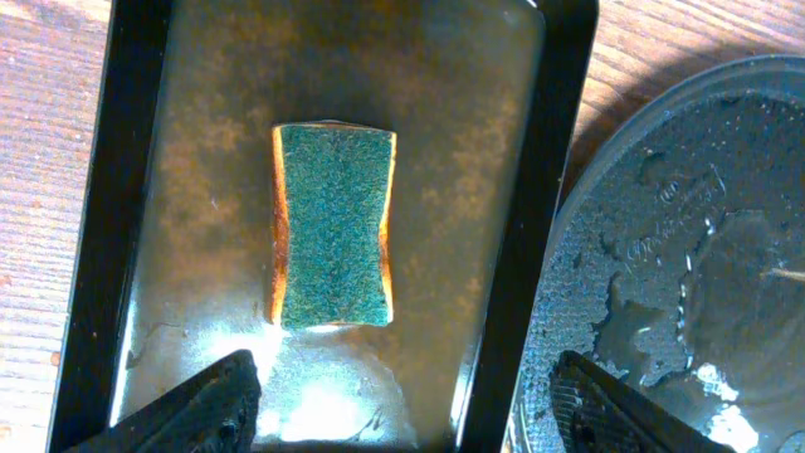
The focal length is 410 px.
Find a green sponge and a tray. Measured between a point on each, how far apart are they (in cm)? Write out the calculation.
Green sponge: at (333, 156), depth ≈ 16.8 cm
Tray: at (457, 73), depth ≈ 20.7 cm
Gap in the image plane ≈ 7.4 cm
Depth gap = 20.7 − 16.8 = 3.9 cm
Straight-line distance = √(gap in the image plane² + depth gap²) = √(7.4² + 3.9²) = 8.4 cm
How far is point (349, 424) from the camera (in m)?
0.21
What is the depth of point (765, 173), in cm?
26.4
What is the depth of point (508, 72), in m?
0.21
